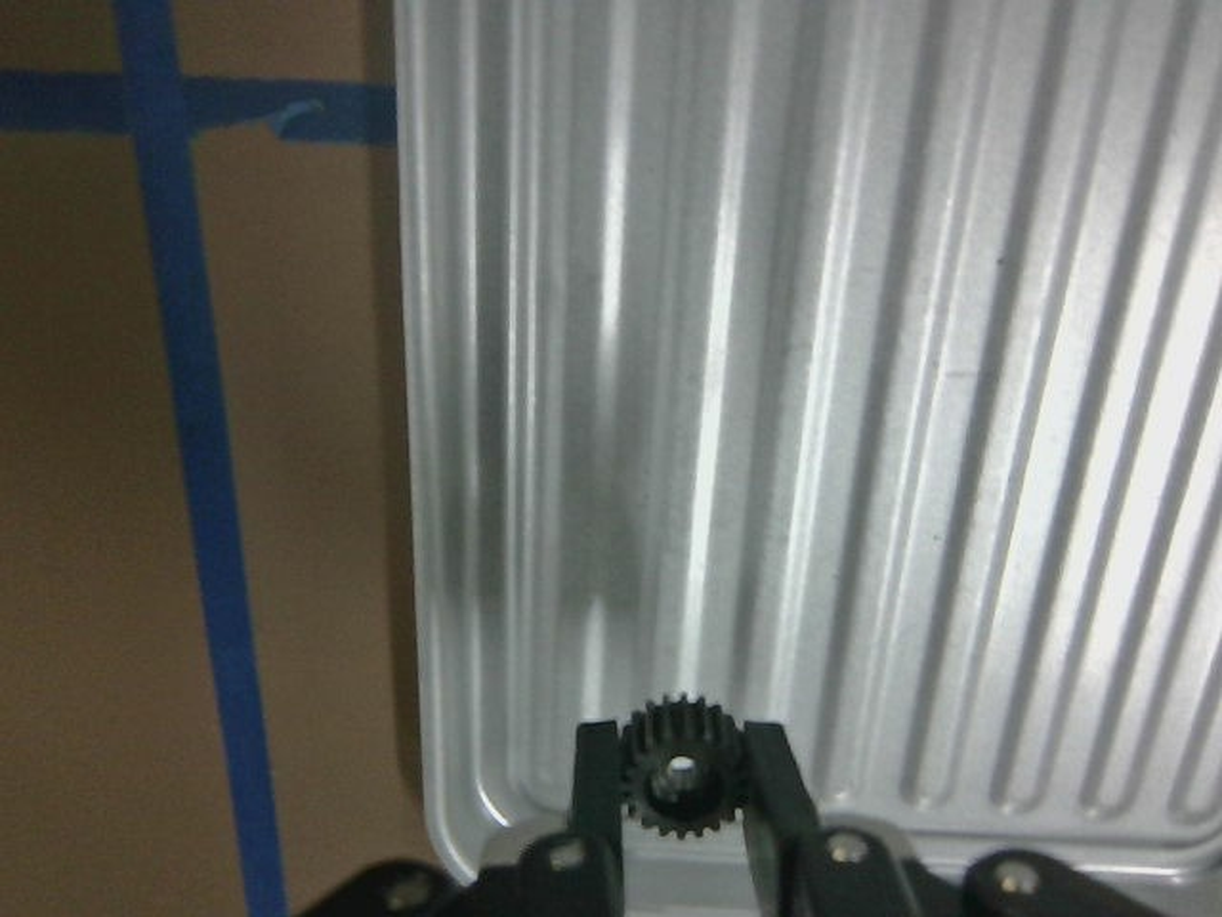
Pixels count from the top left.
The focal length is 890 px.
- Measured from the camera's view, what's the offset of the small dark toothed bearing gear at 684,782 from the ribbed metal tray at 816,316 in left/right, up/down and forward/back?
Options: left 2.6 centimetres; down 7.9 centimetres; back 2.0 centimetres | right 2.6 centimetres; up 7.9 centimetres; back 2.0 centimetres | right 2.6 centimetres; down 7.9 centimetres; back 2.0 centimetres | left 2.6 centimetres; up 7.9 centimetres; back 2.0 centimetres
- left 2.6 centimetres; down 7.9 centimetres; back 2.0 centimetres
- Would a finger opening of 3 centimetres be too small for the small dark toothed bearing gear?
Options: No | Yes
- No
